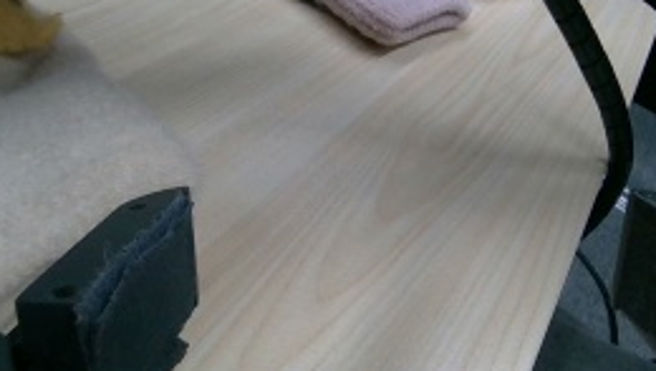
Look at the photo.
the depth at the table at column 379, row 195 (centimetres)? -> 21
